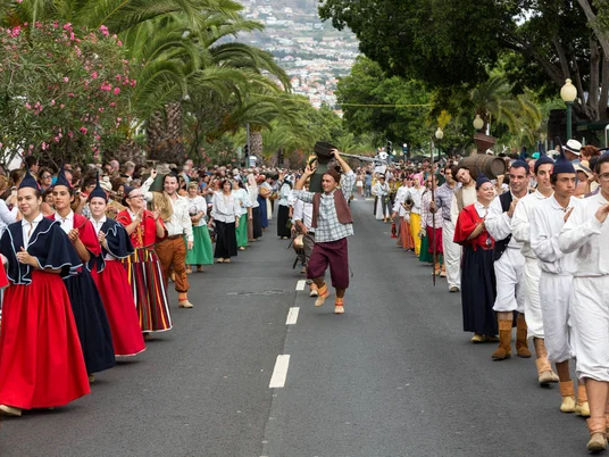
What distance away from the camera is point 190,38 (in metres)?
29.3

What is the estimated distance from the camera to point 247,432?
788cm

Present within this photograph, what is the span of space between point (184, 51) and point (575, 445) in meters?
23.7

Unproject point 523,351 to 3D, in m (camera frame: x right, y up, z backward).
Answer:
(2.12, -1.20, -10.95)

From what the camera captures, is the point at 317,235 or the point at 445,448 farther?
the point at 317,235

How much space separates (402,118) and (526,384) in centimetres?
6833

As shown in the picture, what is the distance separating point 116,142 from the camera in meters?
27.1

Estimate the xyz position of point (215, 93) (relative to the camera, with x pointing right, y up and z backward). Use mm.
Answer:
(-3151, 4757, -39891)

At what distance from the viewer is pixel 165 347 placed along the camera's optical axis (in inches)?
475

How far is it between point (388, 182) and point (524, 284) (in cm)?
3049

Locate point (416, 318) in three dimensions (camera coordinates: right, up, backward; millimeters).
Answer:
(1394, -1125, -14048)

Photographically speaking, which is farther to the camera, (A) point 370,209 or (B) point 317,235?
(A) point 370,209

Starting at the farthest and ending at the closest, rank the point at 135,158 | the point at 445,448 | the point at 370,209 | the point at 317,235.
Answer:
1. the point at 370,209
2. the point at 135,158
3. the point at 317,235
4. the point at 445,448

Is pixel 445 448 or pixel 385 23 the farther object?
pixel 385 23

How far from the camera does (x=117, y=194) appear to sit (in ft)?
43.9

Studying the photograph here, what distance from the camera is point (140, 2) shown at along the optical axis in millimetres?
23127

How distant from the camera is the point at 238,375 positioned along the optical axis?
10144 millimetres

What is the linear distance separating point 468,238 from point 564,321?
322 cm

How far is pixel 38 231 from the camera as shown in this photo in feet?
28.8

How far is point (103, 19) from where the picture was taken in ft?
75.1

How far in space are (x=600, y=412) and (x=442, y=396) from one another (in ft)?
7.19

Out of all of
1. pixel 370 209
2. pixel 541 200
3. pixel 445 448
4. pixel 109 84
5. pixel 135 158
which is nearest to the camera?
pixel 445 448

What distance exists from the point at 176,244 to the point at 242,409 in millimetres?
6941
